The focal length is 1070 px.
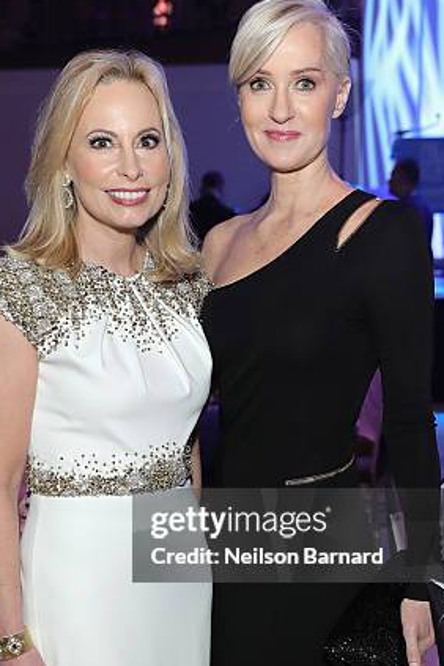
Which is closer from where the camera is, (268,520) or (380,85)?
(268,520)

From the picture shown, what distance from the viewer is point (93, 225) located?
1.82 m

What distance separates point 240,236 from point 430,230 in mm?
5925

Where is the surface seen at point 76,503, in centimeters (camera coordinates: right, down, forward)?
(-24, 28, 172)

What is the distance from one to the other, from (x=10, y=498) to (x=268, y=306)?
0.54m

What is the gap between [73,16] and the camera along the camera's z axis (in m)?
11.0

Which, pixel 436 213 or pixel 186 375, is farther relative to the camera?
pixel 436 213

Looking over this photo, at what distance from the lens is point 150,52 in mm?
10086

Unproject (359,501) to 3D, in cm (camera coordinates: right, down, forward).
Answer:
(25, 30, 191)

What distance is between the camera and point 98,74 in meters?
1.72

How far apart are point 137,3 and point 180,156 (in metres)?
9.57

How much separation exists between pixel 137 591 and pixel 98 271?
21.3 inches

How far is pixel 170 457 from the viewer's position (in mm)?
1791

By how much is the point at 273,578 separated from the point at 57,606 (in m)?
0.39

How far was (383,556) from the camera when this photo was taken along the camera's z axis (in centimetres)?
190

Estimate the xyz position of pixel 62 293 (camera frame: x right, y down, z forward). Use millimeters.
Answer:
(-261, -64, 1738)

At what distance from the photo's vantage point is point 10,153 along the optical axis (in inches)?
429

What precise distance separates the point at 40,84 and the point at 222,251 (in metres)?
8.89

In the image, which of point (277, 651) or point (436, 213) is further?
point (436, 213)

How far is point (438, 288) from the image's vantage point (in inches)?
321

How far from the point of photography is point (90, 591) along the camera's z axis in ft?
5.61
